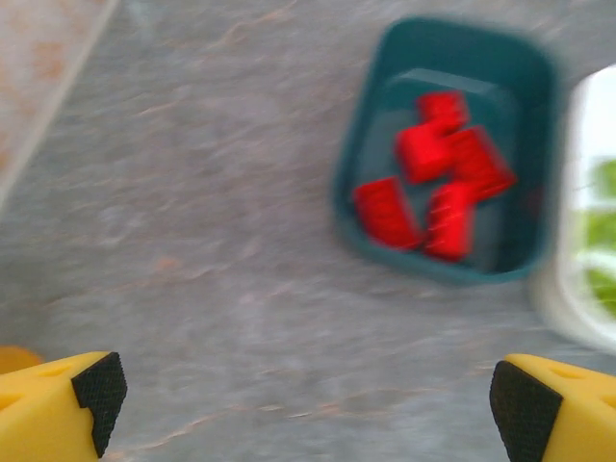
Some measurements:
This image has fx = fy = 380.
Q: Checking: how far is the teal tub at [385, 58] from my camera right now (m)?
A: 0.363 metres
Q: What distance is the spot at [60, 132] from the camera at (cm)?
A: 38.8 centimetres
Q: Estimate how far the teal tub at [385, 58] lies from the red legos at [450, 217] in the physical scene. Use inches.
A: 6.7 inches
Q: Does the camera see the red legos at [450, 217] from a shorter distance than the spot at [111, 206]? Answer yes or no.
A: Yes
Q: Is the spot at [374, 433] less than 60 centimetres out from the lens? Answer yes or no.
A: Yes
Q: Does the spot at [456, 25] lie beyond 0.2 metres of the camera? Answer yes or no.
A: Yes
